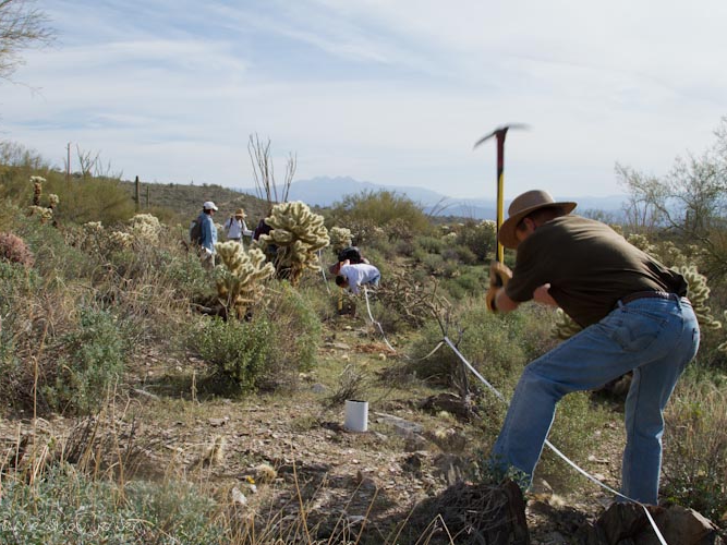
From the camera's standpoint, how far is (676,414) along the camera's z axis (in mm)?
5370

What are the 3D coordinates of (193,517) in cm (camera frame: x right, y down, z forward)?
(-66, 95, 291)

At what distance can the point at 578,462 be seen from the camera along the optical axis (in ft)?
17.0

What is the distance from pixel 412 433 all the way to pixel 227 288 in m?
3.34

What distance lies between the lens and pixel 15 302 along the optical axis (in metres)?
5.55

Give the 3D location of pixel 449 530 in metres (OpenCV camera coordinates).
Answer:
(0.41, 1.22, 3.54)

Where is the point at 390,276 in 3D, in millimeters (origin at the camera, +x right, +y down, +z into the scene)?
(540, 76, 14863)

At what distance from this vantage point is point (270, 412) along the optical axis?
5.92 m

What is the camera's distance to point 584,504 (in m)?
4.59

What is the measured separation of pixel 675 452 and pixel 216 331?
12.3 ft

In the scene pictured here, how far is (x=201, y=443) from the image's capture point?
4.74 m

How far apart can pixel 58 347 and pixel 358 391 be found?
2450mm

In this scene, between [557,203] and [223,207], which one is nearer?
[557,203]

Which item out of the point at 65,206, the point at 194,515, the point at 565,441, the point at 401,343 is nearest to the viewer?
the point at 194,515

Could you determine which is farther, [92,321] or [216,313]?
[216,313]

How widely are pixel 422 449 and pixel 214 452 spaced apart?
4.95ft

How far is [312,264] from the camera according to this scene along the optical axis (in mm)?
12206

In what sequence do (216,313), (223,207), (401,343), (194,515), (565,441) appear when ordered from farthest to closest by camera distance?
(223,207) → (401,343) → (216,313) → (565,441) → (194,515)

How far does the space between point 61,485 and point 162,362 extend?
399cm

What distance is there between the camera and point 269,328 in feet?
22.6

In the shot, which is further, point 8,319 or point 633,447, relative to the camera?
point 8,319

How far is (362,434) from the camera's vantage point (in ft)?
18.0

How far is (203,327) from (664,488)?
164 inches
